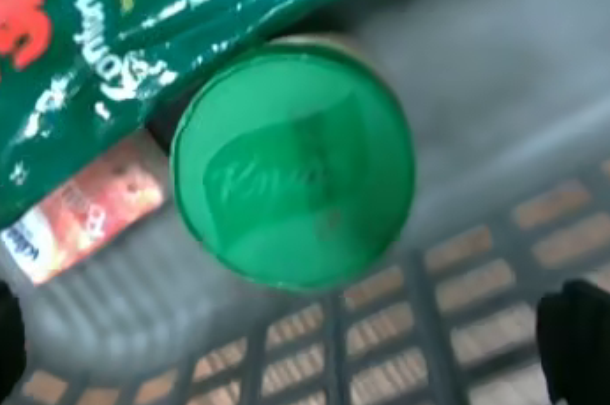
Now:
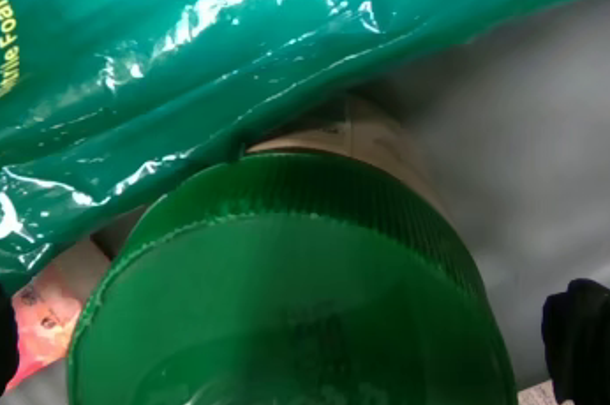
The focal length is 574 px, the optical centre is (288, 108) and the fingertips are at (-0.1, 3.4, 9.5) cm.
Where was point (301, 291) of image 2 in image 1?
[298, 99]
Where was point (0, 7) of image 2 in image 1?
out of view
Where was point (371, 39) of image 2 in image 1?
out of view
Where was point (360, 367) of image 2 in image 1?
[331, 149]
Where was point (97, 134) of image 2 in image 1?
[183, 32]
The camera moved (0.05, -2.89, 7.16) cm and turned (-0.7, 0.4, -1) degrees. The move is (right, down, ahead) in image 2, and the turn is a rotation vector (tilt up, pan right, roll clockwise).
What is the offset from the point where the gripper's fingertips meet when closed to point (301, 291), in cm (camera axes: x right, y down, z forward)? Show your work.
Match in image 1: (298, 99)
Lens distortion: small
Corrected for the turn = (298, 99) rotated by (0.7, -0.4, 1) degrees = (294, 92)
Disparity in y = 92 - 291 = -199 px
Pixels from centre = 92 - 108 = -16 px
Depth = (focal length * move down - pixels from centre * move ahead) / disparity = (574 * (-2.89) - (-16) * 7.16) / (-199) = (-1658.86 - (-114.56)) / (-199) = -1544.3 / (-199) = 7.8 cm
Right of the camera = (x - centre x) * depth / focal length = (301 - 288) * 7.8 / 574 = 0.2 cm
Down from the camera = (y - centre y) * depth / focal length = (291 - 108) * 7.8 / 574 = 2.5 cm
From the fingertips = (right, down, depth) - fingertips = (0.2, 2.5, 7.8) - (-0.1, 3.4, 9.5) = (0.3, -0.9, -1.7) cm
Is that point where the fingertips would close? maybe
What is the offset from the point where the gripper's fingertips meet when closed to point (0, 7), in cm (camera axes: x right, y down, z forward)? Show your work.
Match in image 1: out of view, so can't triangulate
Depth by eye ≈ 11.0 cm
Right of the camera = (x - centre x) * depth / focal length = (0 - 288) * 11.0 / 574 = -5.5 cm
Down from the camera = (y - centre y) * depth / focal length = (7 - 108) * 11.0 / 574 = -1.9 cm
From the fingertips = (right, down, depth) - fingertips = (-5.5, -1.9, 11.0) - (-0.1, 3.4, 9.5) = (-5.4, -5.3, 1.5) cm
Is that point where the fingertips would close? no
